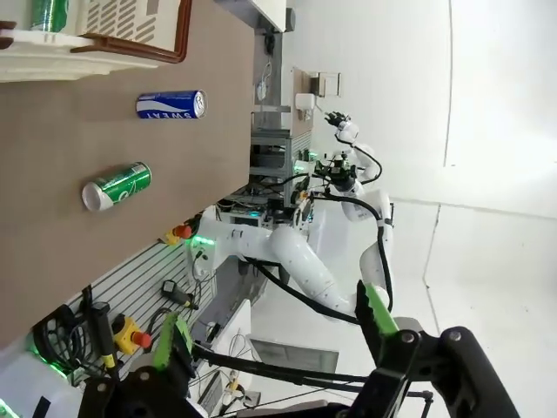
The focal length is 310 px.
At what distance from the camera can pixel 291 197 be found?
8.859ft

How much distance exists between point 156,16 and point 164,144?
1.117 ft

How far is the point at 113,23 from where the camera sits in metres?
0.322

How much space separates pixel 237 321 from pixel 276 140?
175.2cm

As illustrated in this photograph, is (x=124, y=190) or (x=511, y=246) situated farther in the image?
(x=511, y=246)

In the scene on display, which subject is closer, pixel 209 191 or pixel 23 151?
pixel 23 151

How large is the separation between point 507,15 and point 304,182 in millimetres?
3336

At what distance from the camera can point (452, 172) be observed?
3463 mm

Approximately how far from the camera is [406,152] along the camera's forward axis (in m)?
3.628

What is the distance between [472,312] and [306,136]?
2778mm

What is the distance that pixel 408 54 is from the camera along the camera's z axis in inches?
126.79

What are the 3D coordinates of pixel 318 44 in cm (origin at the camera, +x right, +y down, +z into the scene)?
(41.8, -233.8, 362.9)

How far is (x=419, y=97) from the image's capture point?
10.997ft

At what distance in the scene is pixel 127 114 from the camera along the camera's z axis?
1.601 ft

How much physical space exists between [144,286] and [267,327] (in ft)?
8.706

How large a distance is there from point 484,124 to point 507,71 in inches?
29.89

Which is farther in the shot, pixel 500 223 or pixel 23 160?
pixel 500 223

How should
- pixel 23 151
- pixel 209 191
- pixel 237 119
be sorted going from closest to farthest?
1. pixel 23 151
2. pixel 209 191
3. pixel 237 119

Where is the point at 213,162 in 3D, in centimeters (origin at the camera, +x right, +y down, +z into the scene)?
(-20.7, -17.7, 86.9)

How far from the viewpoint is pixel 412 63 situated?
3.242m

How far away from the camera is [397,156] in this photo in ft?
12.115

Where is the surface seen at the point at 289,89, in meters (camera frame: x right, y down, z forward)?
(0.045, -1.822, 3.979)

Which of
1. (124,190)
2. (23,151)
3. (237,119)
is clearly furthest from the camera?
(237,119)
